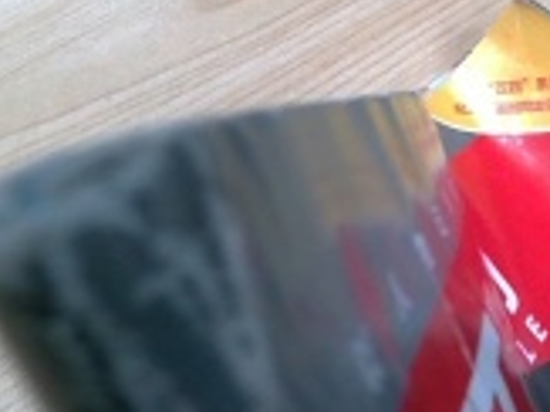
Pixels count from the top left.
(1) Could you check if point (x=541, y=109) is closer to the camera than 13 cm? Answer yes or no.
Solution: No
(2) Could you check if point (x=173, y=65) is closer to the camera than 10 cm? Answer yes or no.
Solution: No
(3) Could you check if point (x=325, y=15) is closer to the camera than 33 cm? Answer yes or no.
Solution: Yes
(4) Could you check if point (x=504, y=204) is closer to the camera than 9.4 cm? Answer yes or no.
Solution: No
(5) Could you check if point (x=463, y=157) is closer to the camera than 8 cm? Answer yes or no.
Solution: No
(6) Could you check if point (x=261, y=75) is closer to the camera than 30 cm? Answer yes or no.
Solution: Yes
